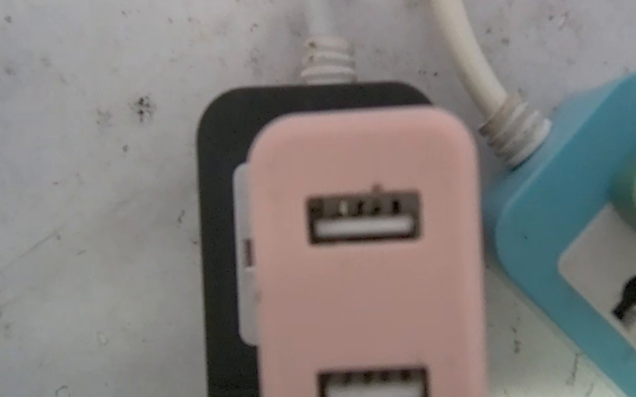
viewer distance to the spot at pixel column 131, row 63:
142 mm
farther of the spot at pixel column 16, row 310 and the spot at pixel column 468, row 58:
the spot at pixel column 16, row 310
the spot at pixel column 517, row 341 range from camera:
129 mm
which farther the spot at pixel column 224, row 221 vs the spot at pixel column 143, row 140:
the spot at pixel column 143, row 140
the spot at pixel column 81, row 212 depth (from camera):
144 mm
